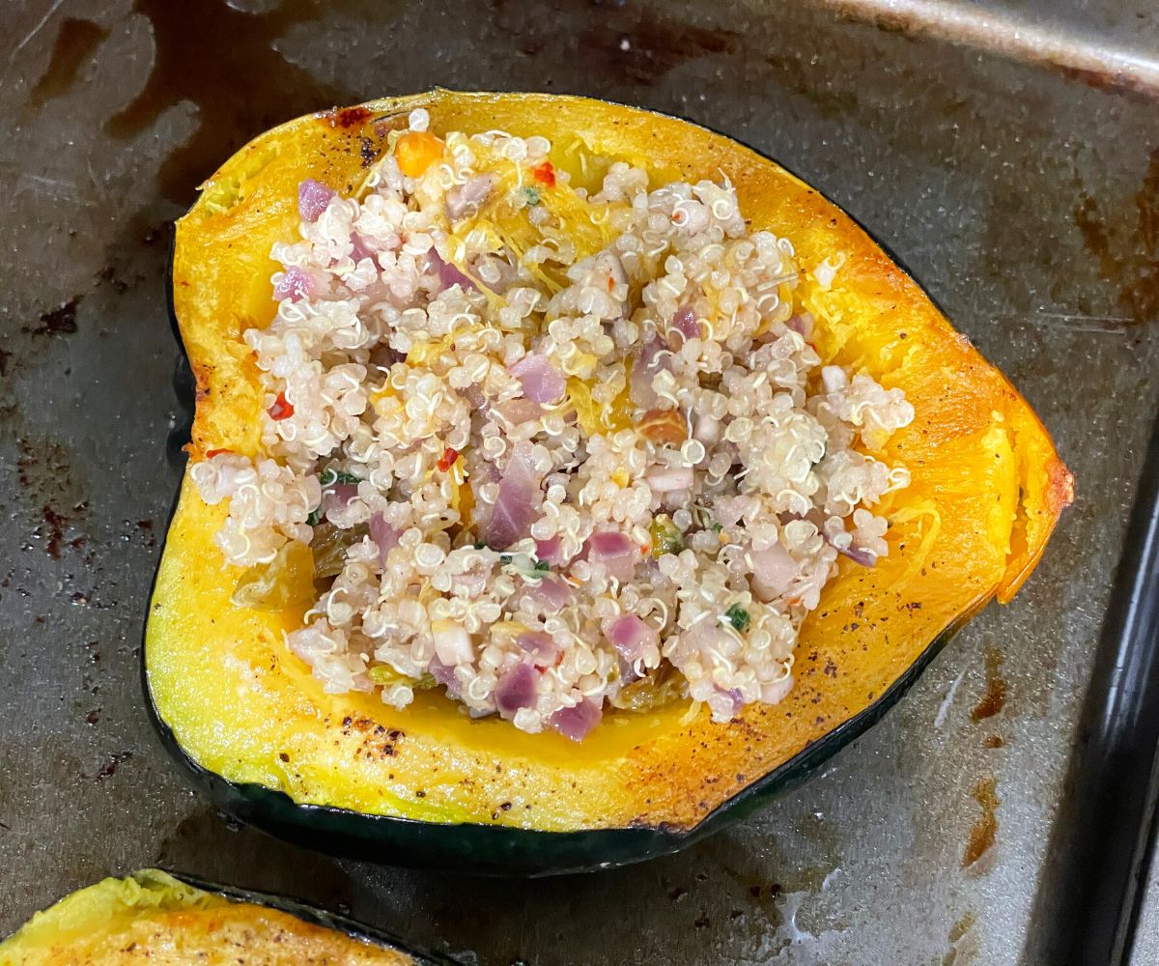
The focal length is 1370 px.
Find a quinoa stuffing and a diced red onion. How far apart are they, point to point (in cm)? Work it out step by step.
Quinoa stuffing: at (545, 440), depth ≈ 20.8 cm
Diced red onion: at (514, 501), depth ≈ 20.5 cm
Offset in the image plane ≈ 1.0 cm
Depth offset = 20.8 − 20.5 = 0.3 cm
Total distance = √(offset in the image plane² + depth offset²) = √(1.0² + 0.3²) = 1.0 cm
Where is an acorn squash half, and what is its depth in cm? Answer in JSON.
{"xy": [624, 758], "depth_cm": 20.3}
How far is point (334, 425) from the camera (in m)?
0.206
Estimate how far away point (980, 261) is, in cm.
26.3
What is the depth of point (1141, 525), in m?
0.263
